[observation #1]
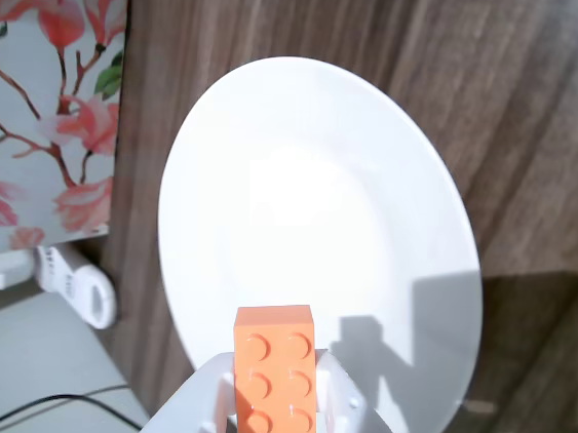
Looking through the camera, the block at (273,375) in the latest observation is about 9 cm away.
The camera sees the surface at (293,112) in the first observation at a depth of 16 cm.
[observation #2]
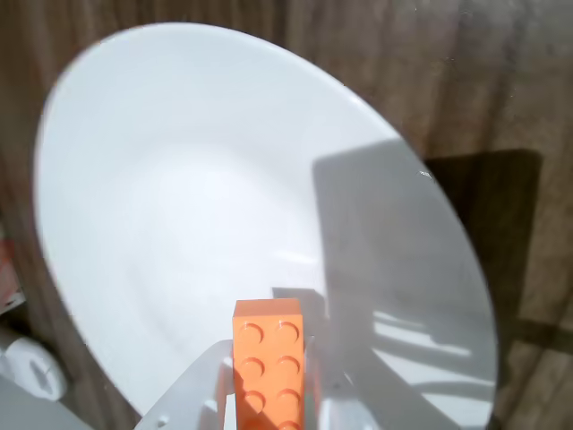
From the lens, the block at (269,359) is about 9 cm away.
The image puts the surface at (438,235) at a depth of 7 cm.
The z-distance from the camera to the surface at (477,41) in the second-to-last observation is 12 cm.
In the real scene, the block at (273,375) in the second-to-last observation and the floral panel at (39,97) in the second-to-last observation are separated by 22 cm, point to point.
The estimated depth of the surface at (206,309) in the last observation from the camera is 14 cm.
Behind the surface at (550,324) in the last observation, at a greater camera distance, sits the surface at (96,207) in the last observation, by 6 cm.
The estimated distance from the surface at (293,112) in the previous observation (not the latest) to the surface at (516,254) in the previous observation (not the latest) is 10 cm.
